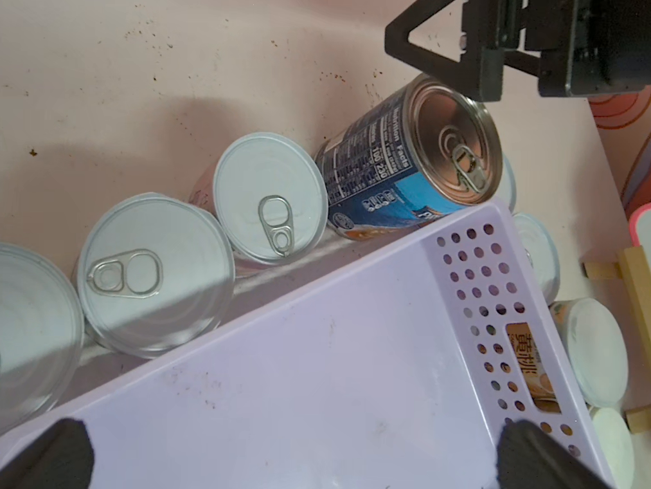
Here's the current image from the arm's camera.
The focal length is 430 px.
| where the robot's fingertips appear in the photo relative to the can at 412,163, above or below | below |
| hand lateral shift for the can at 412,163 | right by 7.1 centimetres |
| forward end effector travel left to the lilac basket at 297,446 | 12.3 centimetres |
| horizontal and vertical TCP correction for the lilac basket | right by 0.3 centimetres and down by 17.6 centimetres |
